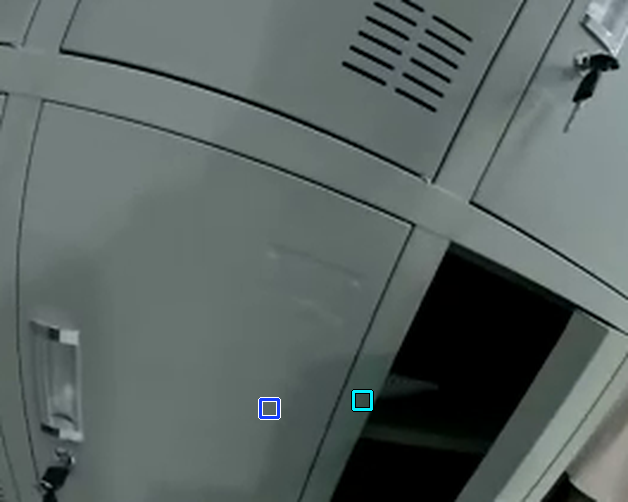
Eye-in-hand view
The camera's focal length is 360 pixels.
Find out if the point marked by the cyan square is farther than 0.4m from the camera No.
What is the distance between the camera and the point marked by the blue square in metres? The point marked by the blue square sits about 0.281m away.
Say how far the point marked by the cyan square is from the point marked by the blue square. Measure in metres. It's about 0.077m.
